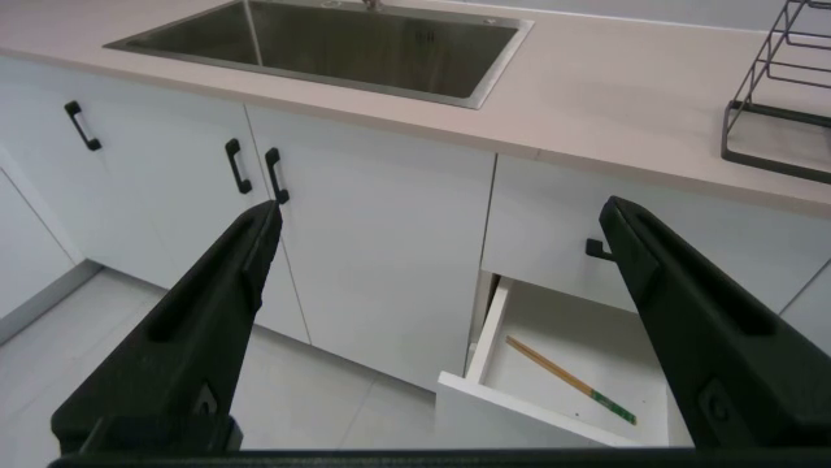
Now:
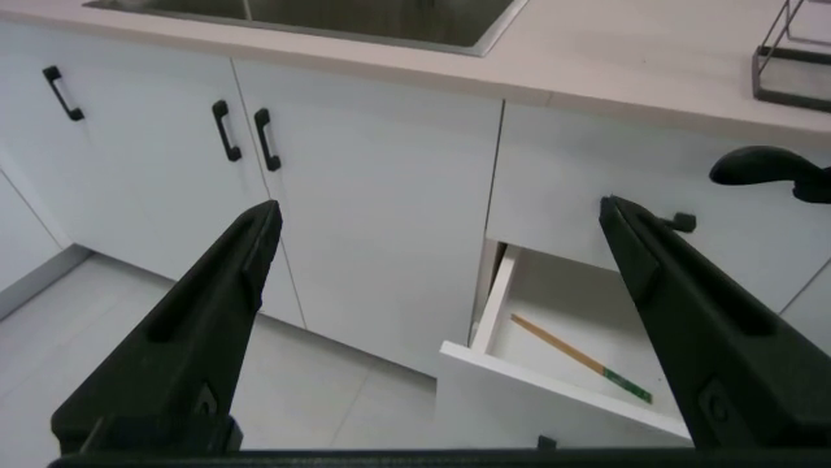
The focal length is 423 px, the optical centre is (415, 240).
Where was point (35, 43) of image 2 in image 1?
[58, 81]
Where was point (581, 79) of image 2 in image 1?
[566, 135]
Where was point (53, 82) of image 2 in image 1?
[74, 116]
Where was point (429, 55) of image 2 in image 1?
[427, 106]
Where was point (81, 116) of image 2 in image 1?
[98, 146]
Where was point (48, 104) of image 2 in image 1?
[67, 134]
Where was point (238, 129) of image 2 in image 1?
[249, 165]
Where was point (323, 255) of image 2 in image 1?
[328, 279]
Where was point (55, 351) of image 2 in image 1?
[70, 364]
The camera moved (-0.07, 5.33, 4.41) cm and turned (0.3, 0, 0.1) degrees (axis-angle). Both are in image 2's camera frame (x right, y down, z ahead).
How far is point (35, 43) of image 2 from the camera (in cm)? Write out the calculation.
Match in image 1: (58, 81)
Lens distortion: small
With the camera's turn undone = (58, 81) rotated by (-0.3, 0, -0.1) degrees = (58, 84)
Disparity in y = 84 − 43 = 41 px
Pixels from centre = 84 − 240 = -156 px
Depth = (focal length × move down − pixels from centre × move ahead) ÷ disparity = (423 × 5.33 − (-156) × 4.41) ÷ 41 = (2254.59 − (-687.96)) ÷ 41 = 2942.55 ÷ 41 = 71.8 cm
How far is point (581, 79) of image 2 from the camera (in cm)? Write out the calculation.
Match in image 1: (566, 135)
Lens distortion: small
With the camera's turn undone = (566, 135) rotated by (-0.3, 0, -0.1) degrees = (566, 137)
Disparity in y = 137 − 79 = 58 px
Pixels from centre = 137 − 240 = -103 px
Depth = (focal length × move down − pixels from centre × move ahead) ÷ disparity = (423 × 5.33 − (-103) × 4.41) ÷ 58 = (2254.59 − (-454.23)) ÷ 58 = 2708.82 ÷ 58 = 46.7 cm
